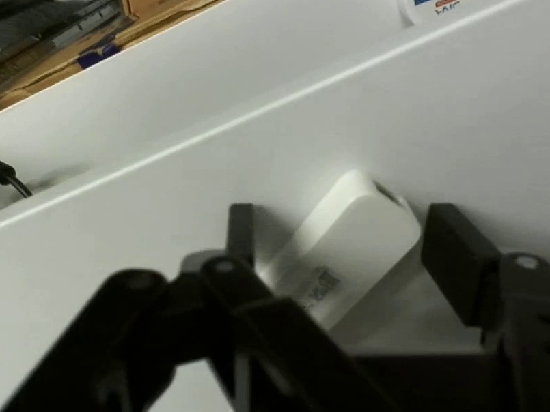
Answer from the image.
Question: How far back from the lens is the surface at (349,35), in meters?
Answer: About 0.457 meters from the camera.

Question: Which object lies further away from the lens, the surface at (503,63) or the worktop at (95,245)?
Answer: It would be the worktop at (95,245).

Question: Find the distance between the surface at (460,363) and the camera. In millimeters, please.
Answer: It's 93 millimeters away.

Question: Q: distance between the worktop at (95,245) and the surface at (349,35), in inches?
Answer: 13.7 inches or so.

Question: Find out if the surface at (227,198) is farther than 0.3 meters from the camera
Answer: no

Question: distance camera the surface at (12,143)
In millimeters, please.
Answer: Somewhere near 509 millimeters.

